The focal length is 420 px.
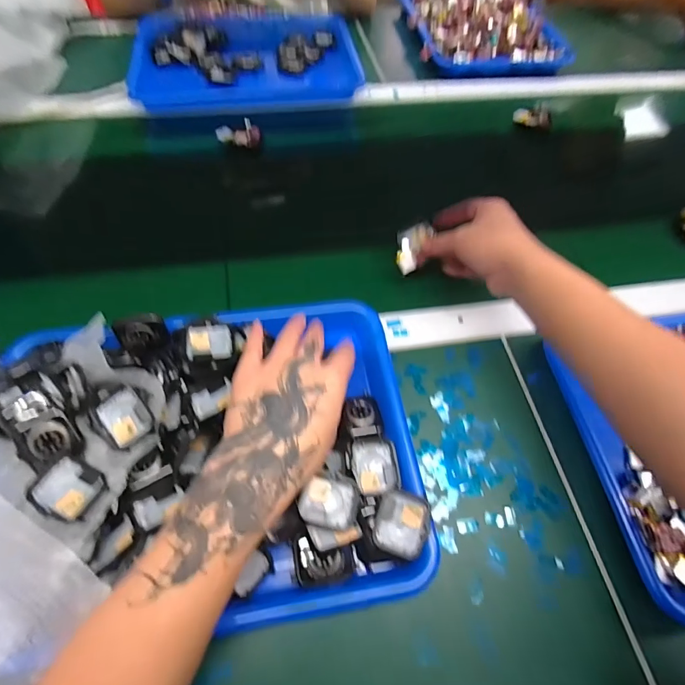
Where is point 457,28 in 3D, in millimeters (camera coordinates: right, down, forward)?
(191, -523, 708)

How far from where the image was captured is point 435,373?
410 millimetres

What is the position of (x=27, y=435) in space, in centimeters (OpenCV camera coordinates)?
(-22.5, 6.7, 29.7)

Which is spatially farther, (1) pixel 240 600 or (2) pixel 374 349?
(2) pixel 374 349

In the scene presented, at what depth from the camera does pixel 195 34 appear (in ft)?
2.106

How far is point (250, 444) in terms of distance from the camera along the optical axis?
26.0cm

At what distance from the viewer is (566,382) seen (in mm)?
382

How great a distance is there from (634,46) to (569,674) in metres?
1.004

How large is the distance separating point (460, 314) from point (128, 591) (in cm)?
36.4

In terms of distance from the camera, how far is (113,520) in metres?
0.305

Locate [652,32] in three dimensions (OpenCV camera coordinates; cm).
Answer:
(66.0, -66.0, 91.3)

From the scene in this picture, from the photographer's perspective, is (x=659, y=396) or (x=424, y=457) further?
(x=424, y=457)

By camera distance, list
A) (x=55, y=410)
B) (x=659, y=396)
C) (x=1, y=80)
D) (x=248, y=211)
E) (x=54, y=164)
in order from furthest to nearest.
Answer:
1. (x=248, y=211)
2. (x=54, y=164)
3. (x=1, y=80)
4. (x=55, y=410)
5. (x=659, y=396)

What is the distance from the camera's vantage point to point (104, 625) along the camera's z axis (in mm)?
218

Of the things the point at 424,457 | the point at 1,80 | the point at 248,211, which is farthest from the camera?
the point at 248,211

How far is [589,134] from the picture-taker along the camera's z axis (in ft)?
3.986

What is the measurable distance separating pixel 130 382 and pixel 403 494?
230 millimetres

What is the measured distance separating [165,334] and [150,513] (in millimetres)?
151

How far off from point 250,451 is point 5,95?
24.53 inches

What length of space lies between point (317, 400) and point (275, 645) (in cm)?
18.8

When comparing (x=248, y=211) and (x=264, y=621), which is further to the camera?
(x=248, y=211)

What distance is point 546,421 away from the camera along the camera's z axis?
0.389 m

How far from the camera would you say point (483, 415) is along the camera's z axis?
0.391 metres
